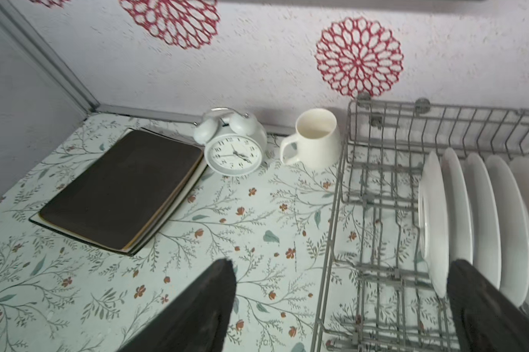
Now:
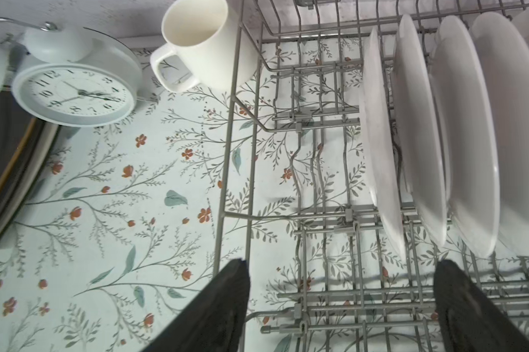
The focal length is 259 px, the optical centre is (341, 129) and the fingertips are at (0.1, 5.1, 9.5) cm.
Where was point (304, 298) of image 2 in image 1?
[360, 332]
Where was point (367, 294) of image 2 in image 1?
[407, 339]
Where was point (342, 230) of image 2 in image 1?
[391, 284]
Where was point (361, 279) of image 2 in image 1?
[403, 326]
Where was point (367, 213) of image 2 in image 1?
[409, 276]
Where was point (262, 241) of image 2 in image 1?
[330, 281]
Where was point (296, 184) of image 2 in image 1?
[359, 244]
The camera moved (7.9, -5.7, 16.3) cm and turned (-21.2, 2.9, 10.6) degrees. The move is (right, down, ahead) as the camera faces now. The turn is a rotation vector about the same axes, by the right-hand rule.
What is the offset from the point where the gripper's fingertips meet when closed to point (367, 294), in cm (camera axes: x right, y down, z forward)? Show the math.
Same point in image 1: (407, 339)
Lens distortion: small
With the camera's turn undone = (407, 339) rotated by (21.2, -2.9, -10.6) degrees = (405, 200)
Shift in y = 200 - 294 = -94 px
Pixels from centre = 200 - 129 = 71 px
Depth = (focal length × move down - pixels from centre × move ahead) / shift = (259 × (-5.7) - 71 × 16.3) / (-94) = (-1476.3 - 1157.3) / (-94) = -2633.6 / (-94) = 28.0 cm
Right of the camera ≈ 2.8 cm
Down from the camera ≈ 16.6 cm
From the fingertips = (right, down, depth) - fingertips = (2.8, 16.6, 28.0) - (0.1, 5.1, 9.5) = (2.7, 11.5, 18.5) cm
Between the fingers? no
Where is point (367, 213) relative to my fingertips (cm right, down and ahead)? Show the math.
Same point in image 1: (409, 276)
Lens distortion: small, but non-square pixels can throw off triangulation
Depth by eye ≈ 29.3 cm
Right of the camera ≈ 2.9 cm
Down from the camera ≈ 8.9 cm
From the fingertips = (right, down, depth) - fingertips = (2.9, 8.9, 29.3) - (0.1, 5.1, 9.5) = (2.8, 3.8, 19.8) cm
Between the fingers? no
